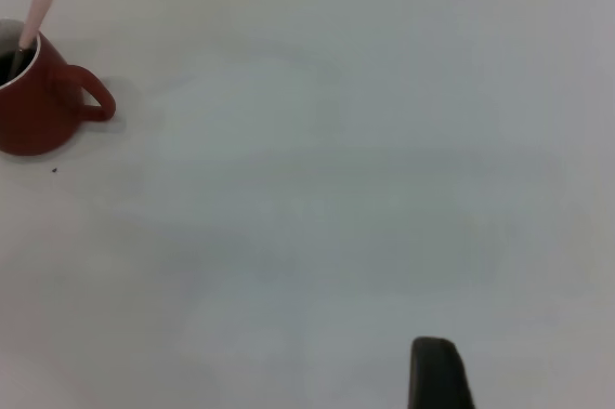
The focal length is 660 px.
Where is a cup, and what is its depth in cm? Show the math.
Pixel: (20, 110)
Edge pixels: (43, 36), (43, 153)
Size in the image = 153 - 36 = 117 px
True size: about 10.1 cm
Distance = focal length * true size / size in the image = 660 * 10.1 / 117 = 57.0 cm
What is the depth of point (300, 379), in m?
0.471
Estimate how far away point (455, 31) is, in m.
0.626
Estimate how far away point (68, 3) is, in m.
0.668
